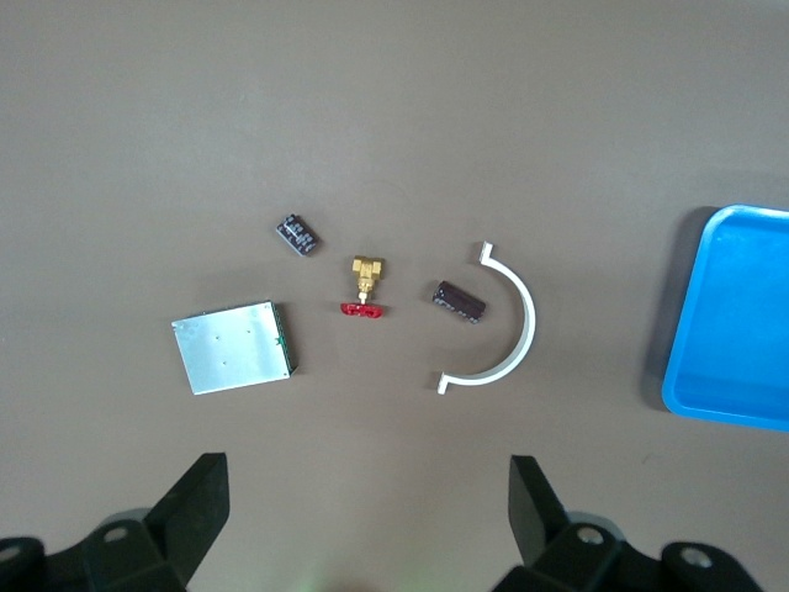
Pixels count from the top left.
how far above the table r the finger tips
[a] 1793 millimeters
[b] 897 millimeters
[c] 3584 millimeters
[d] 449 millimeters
[d]
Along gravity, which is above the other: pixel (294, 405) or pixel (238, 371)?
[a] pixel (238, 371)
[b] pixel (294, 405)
[a]
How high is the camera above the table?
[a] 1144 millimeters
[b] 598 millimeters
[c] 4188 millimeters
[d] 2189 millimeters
[b]
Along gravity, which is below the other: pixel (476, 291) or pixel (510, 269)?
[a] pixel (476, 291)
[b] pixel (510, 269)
[a]
